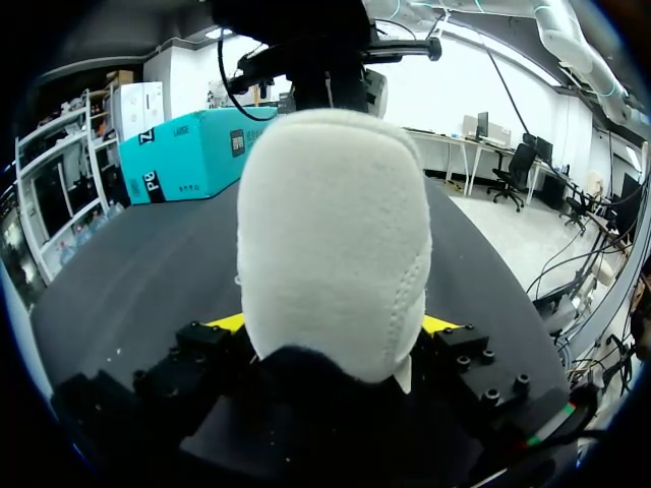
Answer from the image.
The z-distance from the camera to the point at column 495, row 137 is 2.45 metres.
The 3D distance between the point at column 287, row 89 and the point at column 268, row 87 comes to 0.37 metres.
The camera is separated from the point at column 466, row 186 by 2.51 metres.
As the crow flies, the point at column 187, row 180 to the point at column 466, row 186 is 3.12 metres.
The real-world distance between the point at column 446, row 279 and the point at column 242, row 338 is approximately 0.16 metres.
